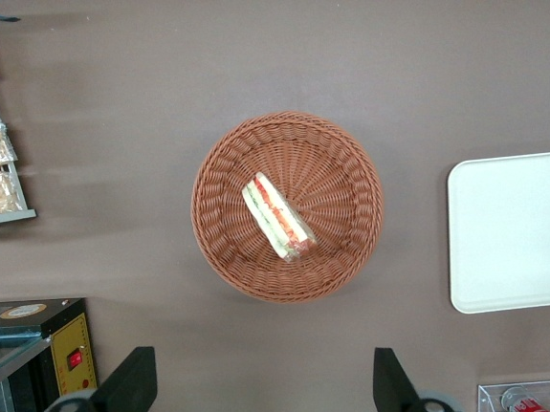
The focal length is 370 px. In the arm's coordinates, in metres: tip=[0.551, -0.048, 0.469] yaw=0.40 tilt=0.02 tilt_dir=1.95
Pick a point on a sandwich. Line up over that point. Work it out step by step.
Sandwich: at (291, 238)
Spot straight below the gripper: (285, 235)
Error right in the image ≈ 0.008 m
Error up in the image ≈ -0.004 m
Image right, in the arm's axes = (cos(yaw), sin(yaw)) = (cos(0.40), sin(0.40)) = (0.921, 0.389)
Image up, in the arm's axes = (-sin(yaw), cos(yaw)) = (-0.389, 0.921)
Move = error right · image right + error up · image up = 0.008 · (0.921, 0.389) + (-0.004) · (-0.389, 0.921) = (0.009, -0.001) m
New position = tip + move = (0.551, -0.048) + (0.009, -0.001) = (0.560, -0.049) m
Distance to move = √(0.009² + (-0.001)²) = 0.009 m
Already lined up (within 0.02 m)? 0.009 < 0.02, so yes
